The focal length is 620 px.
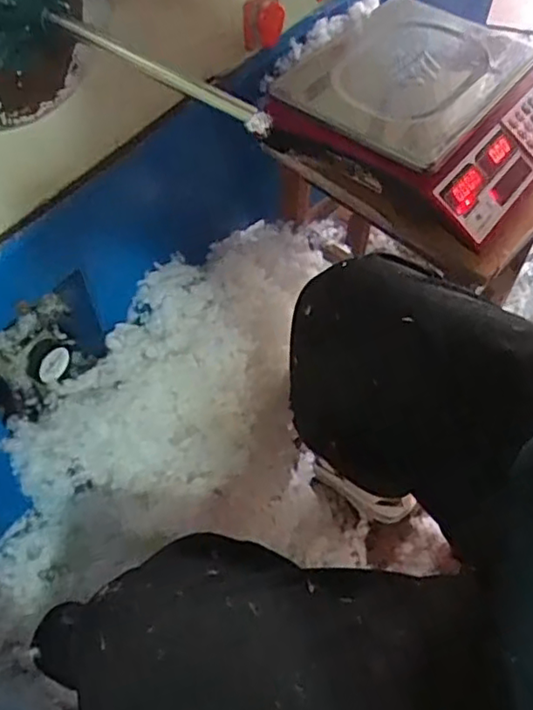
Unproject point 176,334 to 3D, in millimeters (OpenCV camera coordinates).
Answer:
(-102, -24, 719)

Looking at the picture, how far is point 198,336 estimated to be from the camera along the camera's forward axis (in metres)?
0.717

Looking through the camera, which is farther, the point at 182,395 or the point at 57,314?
the point at 57,314

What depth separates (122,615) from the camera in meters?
0.430

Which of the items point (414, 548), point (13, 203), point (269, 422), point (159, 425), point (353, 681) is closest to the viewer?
point (353, 681)

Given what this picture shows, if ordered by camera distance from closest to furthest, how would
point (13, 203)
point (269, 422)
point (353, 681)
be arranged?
point (353, 681)
point (13, 203)
point (269, 422)

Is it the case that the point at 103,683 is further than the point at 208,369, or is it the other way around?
the point at 208,369

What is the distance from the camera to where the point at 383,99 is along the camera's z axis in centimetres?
69.5

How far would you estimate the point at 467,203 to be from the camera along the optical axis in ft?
2.217

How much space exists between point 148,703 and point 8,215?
1.329 ft

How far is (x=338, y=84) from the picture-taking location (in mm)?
718

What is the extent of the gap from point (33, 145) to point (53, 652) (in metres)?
0.536

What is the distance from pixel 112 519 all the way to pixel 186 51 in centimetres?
55.1

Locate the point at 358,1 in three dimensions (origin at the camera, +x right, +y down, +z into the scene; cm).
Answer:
(12.4, -48.2, 80.2)

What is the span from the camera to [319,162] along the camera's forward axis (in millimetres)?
779

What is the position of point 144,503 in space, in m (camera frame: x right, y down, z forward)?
(-0.134, 0.162, 0.712)

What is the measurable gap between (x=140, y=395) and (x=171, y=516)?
0.139 metres

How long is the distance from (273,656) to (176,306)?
42.9 cm

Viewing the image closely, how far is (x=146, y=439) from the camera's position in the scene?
2.186 feet

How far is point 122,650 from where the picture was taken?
0.418 meters

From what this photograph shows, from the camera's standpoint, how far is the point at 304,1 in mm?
753

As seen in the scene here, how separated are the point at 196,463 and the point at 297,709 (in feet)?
1.099

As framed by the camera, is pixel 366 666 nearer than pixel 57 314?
Yes
